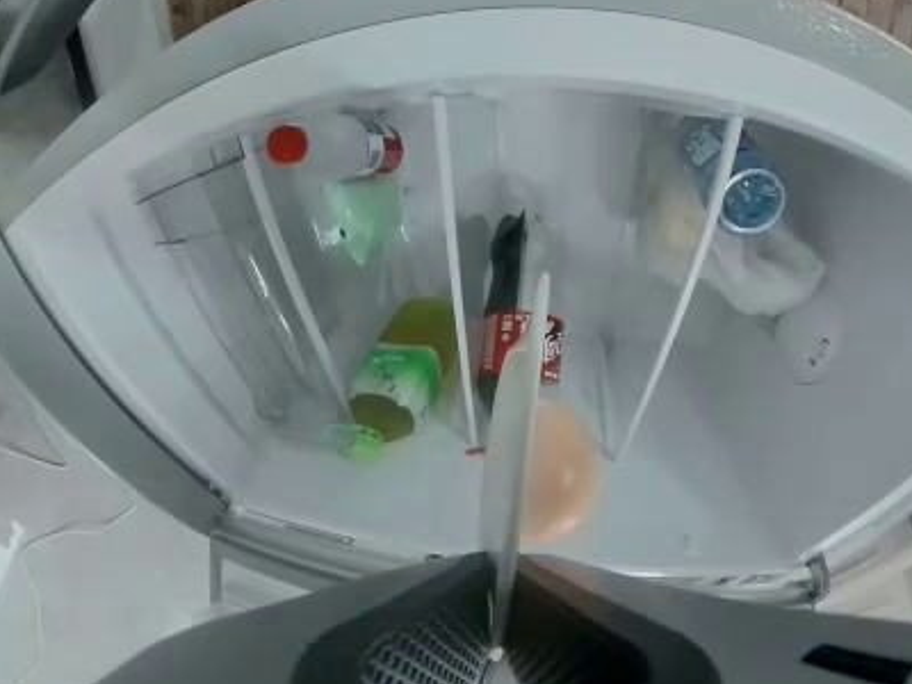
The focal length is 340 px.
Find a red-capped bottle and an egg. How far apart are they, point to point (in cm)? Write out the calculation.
Red-capped bottle: pixel (338, 151), depth ≈ 28.8 cm
Egg: pixel (562, 473), depth ≈ 12.8 cm
Offset in the image plane ≈ 32.8 cm
Depth offset = 28.8 − 12.8 = 16.0 cm
Straight-line distance = √(offset in the image plane² + depth offset²) = √(32.8² + 16.0²) = 36.5 cm
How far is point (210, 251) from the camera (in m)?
0.30
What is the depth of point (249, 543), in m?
0.37
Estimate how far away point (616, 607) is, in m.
0.07
